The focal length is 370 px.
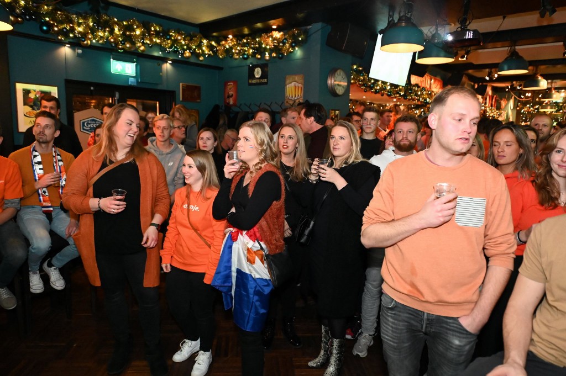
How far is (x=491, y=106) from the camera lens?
14992 millimetres

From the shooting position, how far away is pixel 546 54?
1015 cm

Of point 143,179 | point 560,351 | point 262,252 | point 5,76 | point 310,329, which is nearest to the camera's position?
point 560,351

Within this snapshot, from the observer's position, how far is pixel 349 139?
243 cm

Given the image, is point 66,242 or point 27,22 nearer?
point 66,242

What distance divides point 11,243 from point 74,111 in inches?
159

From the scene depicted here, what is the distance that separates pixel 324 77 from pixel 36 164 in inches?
199

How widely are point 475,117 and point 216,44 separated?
699 cm

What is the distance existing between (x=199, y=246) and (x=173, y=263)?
23 cm

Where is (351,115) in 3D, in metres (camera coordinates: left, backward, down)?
(-1.07, -5.66, -1.13)

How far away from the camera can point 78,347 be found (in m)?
2.85

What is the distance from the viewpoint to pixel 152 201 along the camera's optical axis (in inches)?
97.9

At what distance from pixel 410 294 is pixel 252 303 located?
87 cm

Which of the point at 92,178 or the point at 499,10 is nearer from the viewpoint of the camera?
the point at 92,178

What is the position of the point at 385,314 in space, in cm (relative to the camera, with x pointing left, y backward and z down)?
(-46, -163, 57)

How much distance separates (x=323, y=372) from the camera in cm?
259

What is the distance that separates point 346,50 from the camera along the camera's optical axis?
671 cm

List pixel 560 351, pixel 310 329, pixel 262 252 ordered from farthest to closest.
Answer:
pixel 310 329 > pixel 262 252 > pixel 560 351

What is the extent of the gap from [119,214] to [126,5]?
565 centimetres

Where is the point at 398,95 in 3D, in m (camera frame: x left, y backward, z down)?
(-3.04, -9.58, -2.42)

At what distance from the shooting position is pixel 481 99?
542 inches

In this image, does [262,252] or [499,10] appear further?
[499,10]

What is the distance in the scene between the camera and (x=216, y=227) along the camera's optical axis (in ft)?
7.94
